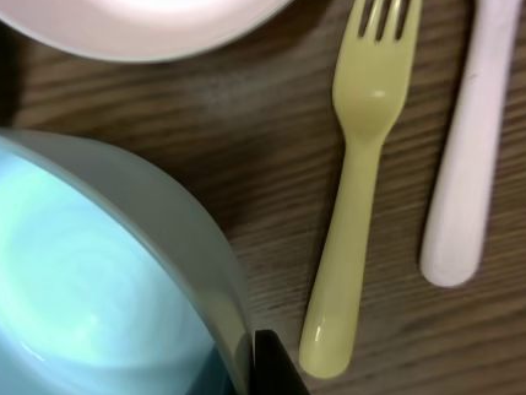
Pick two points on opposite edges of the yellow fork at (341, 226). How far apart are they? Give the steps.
Physical span: about 13.9 cm
Edge pixels: (312, 374), (380, 35)
Apparent span = sqrt((380 - 312)^2 + (374 - 35)^2) = 346 px
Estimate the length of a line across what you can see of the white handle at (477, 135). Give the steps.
Physical span: about 1.7 cm
Edge pixels: (450, 131), (498, 139)
Apparent span = sqrt((498 - 450)^2 + (139 - 131)^2) = 49 px
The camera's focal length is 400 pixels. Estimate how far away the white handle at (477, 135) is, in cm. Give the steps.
Depth = focal length * physical span / apparent span = 400 * 1.7 / 49 = 13.9 cm
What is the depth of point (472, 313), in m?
0.168
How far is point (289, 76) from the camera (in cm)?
14.4
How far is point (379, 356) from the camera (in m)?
0.177
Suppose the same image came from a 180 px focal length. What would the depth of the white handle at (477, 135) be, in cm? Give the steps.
Depth = focal length * physical span / apparent span = 180 * 1.7 / 49 = 6.2 cm
